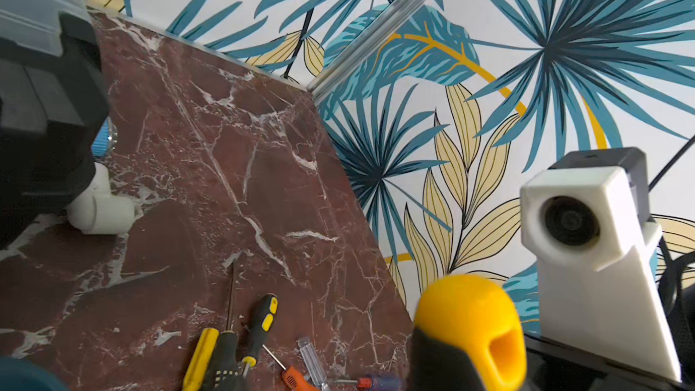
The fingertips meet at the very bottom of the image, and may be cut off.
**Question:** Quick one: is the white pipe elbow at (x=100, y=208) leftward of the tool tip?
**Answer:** Yes

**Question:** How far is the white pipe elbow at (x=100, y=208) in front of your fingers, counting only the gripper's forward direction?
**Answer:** 19.8 centimeters

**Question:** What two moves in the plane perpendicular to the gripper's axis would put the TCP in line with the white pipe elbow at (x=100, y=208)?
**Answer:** Left: 23.8 centimeters, down: 5.5 centimeters

